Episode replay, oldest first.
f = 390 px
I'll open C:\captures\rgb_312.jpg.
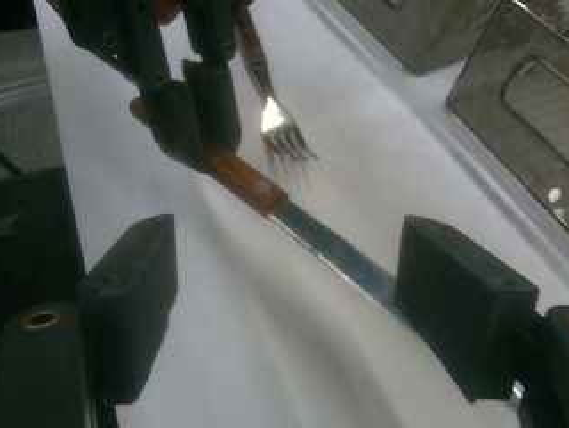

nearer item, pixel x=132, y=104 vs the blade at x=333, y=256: the blade at x=333, y=256
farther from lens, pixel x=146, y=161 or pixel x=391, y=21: pixel x=391, y=21
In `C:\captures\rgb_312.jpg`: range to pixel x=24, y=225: 29.1 centimetres
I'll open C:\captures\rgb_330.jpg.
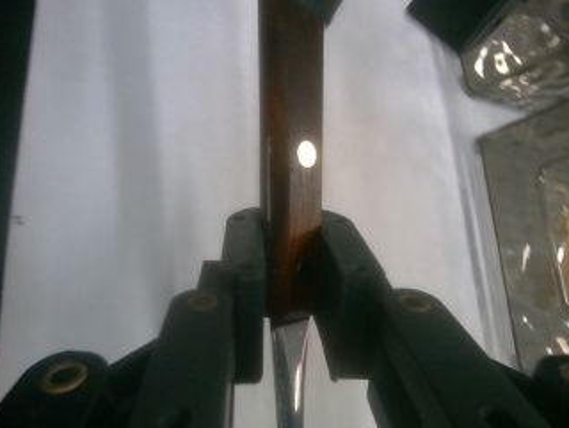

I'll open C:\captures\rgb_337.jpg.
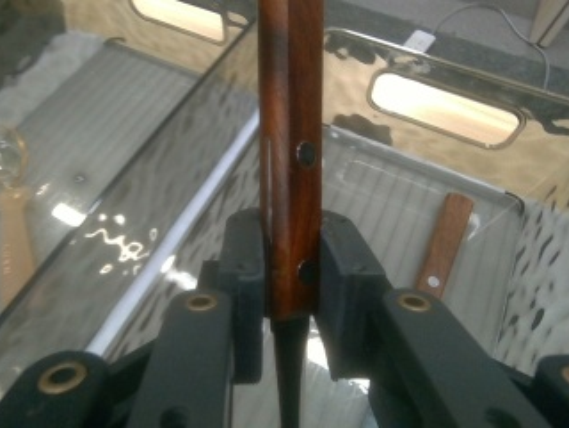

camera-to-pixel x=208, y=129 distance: 22.6 centimetres
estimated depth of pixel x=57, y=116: 27.3 centimetres
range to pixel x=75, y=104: 28.0 centimetres
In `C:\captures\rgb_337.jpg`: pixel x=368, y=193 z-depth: 25.7 centimetres
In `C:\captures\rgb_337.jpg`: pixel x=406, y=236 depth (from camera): 24.4 centimetres
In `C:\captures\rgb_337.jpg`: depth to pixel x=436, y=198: 25.8 centimetres
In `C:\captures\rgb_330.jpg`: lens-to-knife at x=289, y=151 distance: 7.7 centimetres
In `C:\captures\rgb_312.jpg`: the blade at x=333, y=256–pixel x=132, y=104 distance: 13.0 centimetres
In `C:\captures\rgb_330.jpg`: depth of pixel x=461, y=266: 22.4 centimetres
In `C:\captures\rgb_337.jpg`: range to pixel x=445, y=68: 21.4 centimetres
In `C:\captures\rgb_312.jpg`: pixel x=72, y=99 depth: 25.0 centimetres
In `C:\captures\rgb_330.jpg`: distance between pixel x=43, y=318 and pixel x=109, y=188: 4.5 centimetres
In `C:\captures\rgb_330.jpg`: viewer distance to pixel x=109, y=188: 12.6 centimetres
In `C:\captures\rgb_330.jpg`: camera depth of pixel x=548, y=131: 22.6 centimetres
